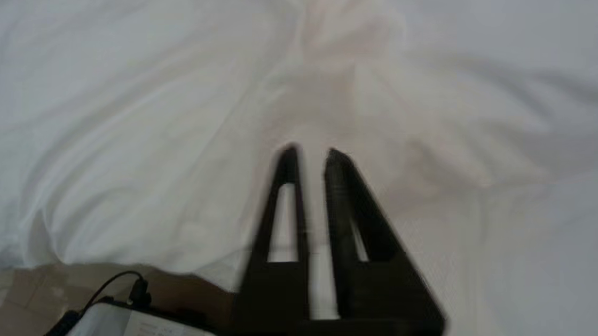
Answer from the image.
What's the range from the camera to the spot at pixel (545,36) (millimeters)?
It's about 218 millimeters away.

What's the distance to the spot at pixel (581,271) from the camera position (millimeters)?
Depth: 301 millimeters.

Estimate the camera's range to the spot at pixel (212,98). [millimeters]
Depth: 255 millimeters.

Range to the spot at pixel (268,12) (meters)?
0.249 meters from the camera.

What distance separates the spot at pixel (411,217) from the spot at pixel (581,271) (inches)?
6.0 inches or so.

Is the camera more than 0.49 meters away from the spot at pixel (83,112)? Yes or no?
no

